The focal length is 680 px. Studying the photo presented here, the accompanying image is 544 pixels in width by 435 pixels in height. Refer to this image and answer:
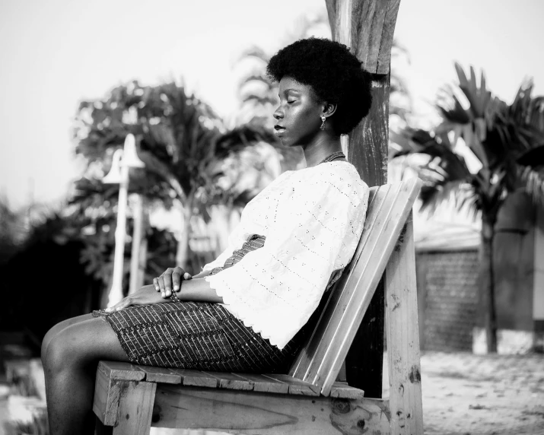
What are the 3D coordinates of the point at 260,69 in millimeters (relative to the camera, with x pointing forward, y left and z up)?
(13414, 224, 2902)

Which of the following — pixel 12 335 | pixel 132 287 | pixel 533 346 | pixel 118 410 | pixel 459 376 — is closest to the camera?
pixel 118 410

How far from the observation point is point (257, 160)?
1282cm

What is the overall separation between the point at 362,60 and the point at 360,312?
128 cm

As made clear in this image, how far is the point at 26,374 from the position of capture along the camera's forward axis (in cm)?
878

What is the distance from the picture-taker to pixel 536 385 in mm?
5523

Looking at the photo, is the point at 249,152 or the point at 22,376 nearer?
the point at 22,376

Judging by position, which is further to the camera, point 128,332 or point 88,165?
point 88,165

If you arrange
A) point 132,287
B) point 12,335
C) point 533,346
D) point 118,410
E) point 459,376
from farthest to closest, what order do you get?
point 12,335 → point 533,346 → point 132,287 → point 459,376 → point 118,410

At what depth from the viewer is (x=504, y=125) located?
884 centimetres

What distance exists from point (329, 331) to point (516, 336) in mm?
8955

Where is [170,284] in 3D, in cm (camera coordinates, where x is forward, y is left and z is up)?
(224, 33, -22)

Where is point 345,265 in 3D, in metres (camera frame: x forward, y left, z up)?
(2.24, -0.24, -0.16)

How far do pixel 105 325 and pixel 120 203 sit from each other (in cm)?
410

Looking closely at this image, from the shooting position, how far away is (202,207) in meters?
10.4

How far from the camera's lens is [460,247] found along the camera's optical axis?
11.8 meters

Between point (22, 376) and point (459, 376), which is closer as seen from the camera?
point (459, 376)

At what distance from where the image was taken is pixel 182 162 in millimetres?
10078

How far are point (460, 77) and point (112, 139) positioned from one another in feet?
16.3

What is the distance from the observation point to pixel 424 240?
44.0ft

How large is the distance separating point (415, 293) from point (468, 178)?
23.7 feet

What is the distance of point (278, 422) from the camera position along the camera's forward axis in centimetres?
207

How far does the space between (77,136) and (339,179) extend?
43.5ft
